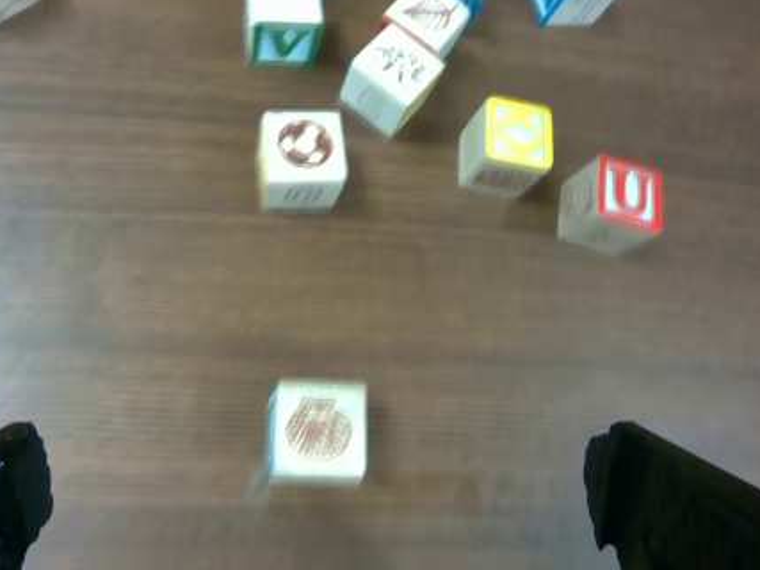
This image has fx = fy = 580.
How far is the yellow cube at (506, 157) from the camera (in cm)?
25.4
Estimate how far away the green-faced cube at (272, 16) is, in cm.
24.0
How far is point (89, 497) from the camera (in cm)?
19.6
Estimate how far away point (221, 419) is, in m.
0.212
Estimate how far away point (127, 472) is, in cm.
20.0
